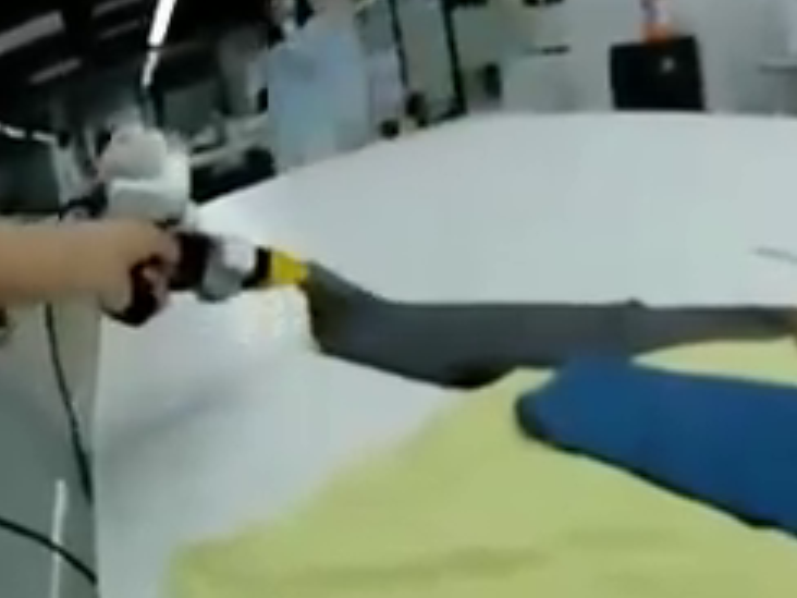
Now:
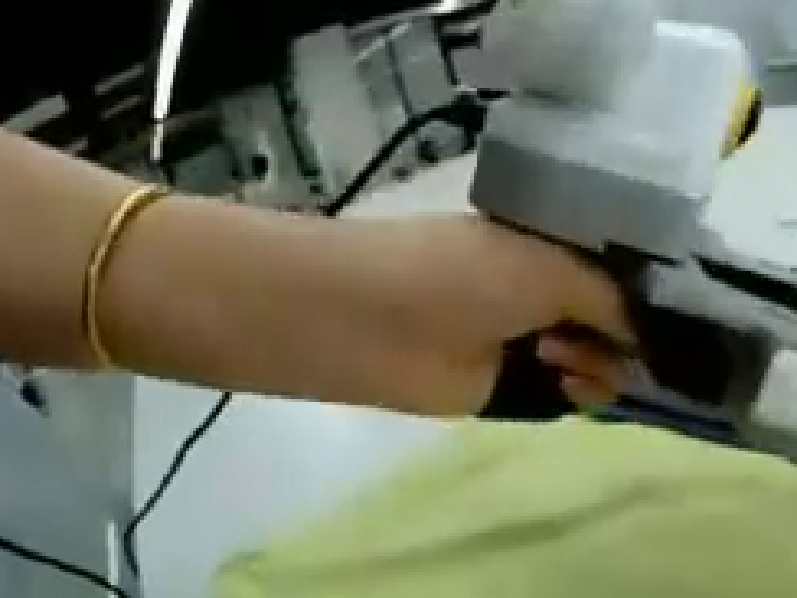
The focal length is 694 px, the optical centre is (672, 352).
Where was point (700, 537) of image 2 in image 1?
[649, 592]
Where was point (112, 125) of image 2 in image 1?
[107, 46]
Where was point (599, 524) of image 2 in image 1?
[552, 564]
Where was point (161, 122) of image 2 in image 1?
[156, 49]
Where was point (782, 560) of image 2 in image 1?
out of view
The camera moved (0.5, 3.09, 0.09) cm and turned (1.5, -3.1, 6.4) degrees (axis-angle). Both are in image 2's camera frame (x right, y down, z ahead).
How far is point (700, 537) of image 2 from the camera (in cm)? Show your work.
Match in image 1: (649, 592)
Lens distortion: too large to triangulate
Depth by eye ≈ 26.0 cm
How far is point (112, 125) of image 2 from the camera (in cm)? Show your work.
Match in image 1: (107, 46)
Lens distortion: too large to triangulate
Depth by eye ≈ 376.8 cm
